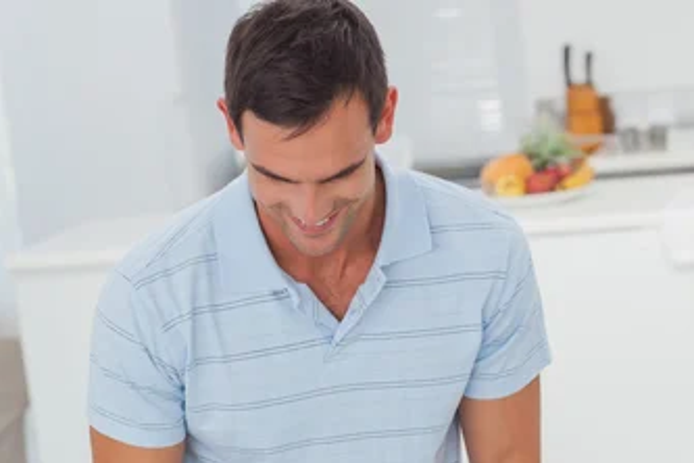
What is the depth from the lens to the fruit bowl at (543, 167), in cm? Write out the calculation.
Edge pixels: (480, 176), (589, 156)
Real size across the line of sight ≈ 26.5 cm
Apparent size = √((589 - 480)² + (176 - 156)²) = 111 px
Focal length ≈ 3270 px
Depth = focal length × real size / apparent size = 3270 × 26.5 / 111 = 780.7 cm
